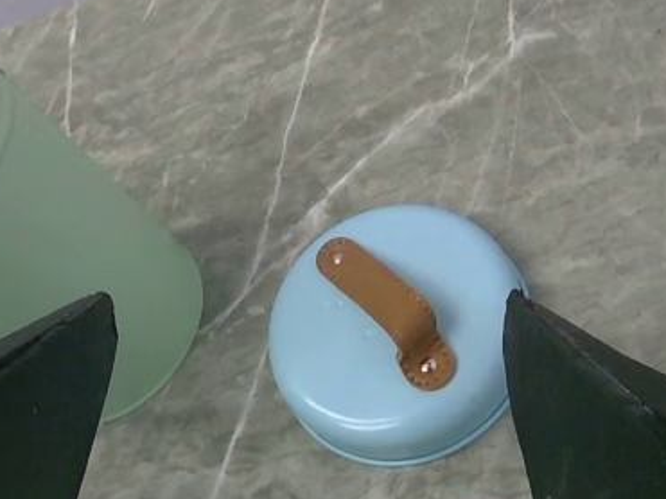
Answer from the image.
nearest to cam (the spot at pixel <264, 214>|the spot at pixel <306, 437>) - The spot at pixel <306, 437>
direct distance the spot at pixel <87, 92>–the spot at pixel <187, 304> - 0.22 meters
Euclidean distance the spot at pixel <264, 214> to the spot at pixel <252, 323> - 0.06 meters
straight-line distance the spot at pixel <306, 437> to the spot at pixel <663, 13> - 0.26 meters
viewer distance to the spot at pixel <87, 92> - 0.48 meters
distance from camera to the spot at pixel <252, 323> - 0.33 meters
